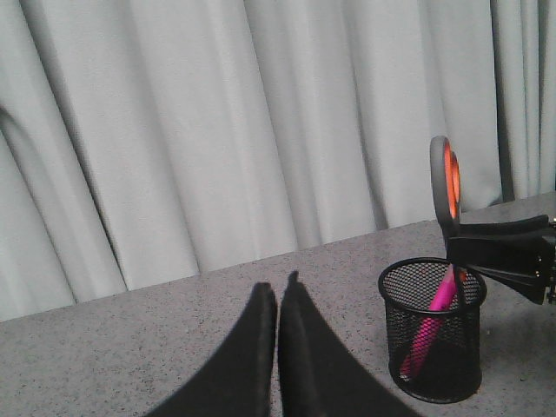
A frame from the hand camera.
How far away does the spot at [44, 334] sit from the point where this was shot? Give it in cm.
Its depth is about 56.1 cm.
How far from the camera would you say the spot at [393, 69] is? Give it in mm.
I'd say 628 mm.
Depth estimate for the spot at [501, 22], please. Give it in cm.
The spot at [501, 22] sits about 67.6 cm away.
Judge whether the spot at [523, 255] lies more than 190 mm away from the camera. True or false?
True
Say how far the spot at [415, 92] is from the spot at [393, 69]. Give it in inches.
Roughly 1.8 in.
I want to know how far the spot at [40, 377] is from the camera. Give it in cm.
Close to 48.2 cm.
